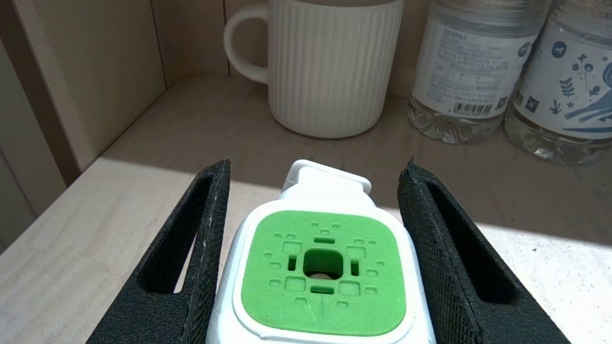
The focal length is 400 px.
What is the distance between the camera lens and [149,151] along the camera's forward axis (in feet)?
0.89

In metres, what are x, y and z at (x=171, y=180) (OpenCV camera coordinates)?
(-0.085, 0.006, 0.248)

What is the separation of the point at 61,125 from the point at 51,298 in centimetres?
10.4

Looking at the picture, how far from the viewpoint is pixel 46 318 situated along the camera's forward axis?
168 mm

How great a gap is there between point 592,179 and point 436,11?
0.15 metres

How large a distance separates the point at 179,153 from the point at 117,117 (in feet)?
0.18

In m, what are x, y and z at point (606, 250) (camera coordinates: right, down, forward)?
(0.164, 0.043, 0.224)

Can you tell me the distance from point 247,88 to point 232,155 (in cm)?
10.0

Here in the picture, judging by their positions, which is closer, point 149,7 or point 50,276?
point 50,276

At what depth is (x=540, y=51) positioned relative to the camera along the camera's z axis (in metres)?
0.26

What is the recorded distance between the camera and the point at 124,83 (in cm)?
28.3

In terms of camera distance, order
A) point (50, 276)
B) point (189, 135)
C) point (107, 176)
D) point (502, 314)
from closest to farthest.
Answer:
1. point (502, 314)
2. point (50, 276)
3. point (107, 176)
4. point (189, 135)

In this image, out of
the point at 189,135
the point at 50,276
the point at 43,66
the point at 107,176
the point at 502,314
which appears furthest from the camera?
the point at 189,135

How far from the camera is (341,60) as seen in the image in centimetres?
26.0

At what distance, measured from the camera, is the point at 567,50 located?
24.6 centimetres

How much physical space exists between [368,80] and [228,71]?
15.2cm

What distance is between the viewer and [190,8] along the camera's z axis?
33.6 centimetres

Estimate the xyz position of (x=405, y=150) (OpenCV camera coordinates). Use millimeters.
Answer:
(71, -15, 291)

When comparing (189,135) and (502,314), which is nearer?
(502,314)

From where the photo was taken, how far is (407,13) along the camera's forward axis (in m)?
0.31

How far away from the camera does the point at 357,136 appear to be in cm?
30.1

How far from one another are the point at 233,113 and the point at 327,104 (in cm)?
8.3

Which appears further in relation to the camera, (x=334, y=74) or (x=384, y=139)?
(x=384, y=139)
